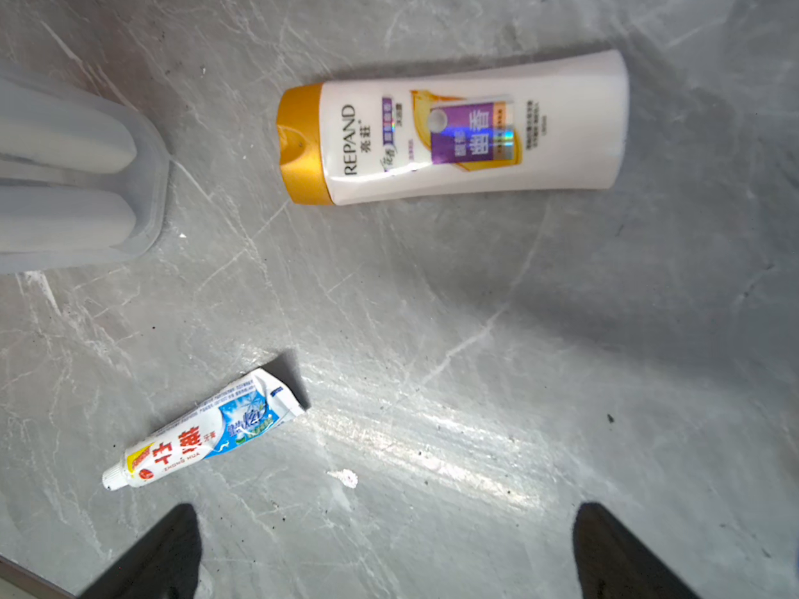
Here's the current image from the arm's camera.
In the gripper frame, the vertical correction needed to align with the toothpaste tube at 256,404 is 4 centimeters down.
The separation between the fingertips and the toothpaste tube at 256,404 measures 11 centimeters.
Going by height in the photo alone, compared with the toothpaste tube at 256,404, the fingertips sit lower.
